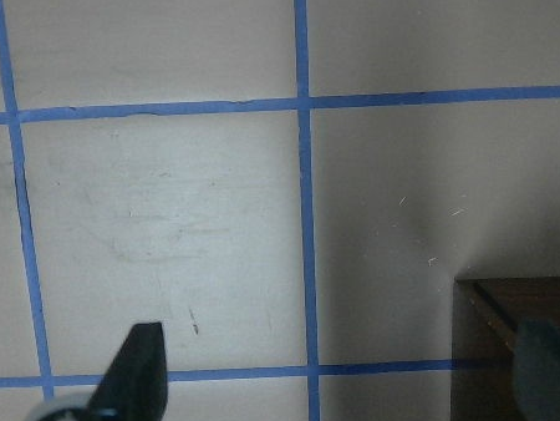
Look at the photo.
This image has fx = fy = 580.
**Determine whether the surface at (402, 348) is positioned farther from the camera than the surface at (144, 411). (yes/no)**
yes

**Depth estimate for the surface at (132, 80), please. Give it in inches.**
18.6 inches

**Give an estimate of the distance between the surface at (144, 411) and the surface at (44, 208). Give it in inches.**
16.1 inches

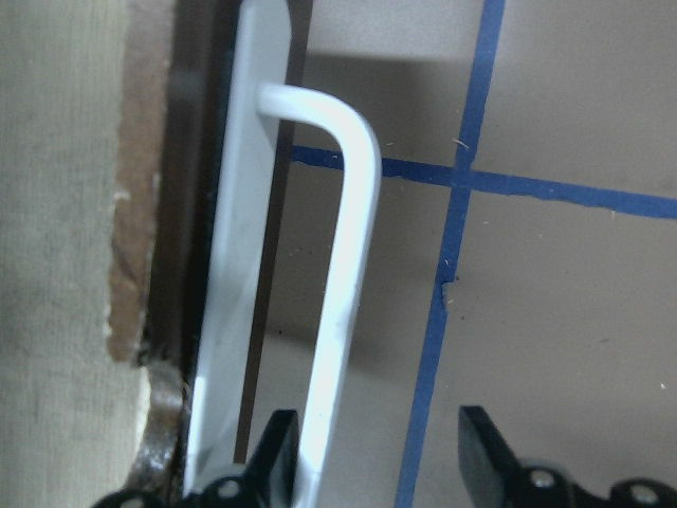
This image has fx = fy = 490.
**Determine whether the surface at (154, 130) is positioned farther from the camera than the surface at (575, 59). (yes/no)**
no

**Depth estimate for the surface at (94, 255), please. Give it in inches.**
6.7 inches

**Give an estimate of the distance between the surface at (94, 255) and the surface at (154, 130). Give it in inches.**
3.4 inches

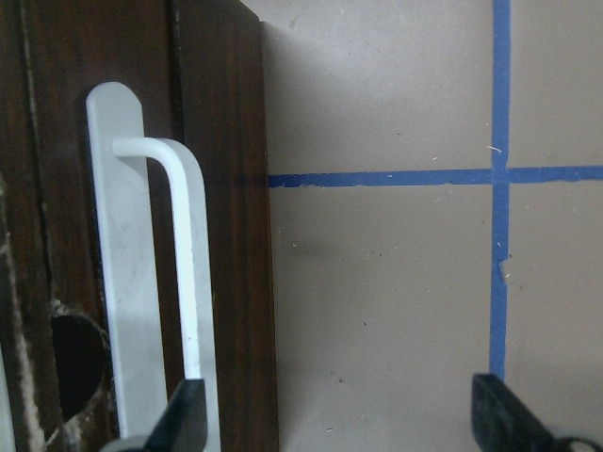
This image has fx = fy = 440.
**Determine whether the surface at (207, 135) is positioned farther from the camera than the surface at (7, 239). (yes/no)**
yes

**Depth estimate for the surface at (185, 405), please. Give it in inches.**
4.9 inches

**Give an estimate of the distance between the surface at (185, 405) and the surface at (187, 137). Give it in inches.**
5.4 inches

